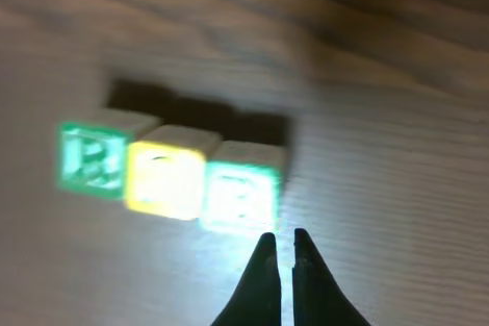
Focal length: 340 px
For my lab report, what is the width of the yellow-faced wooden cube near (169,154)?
Maybe 3.1cm.
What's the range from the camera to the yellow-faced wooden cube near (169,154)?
Close to 13.2cm.
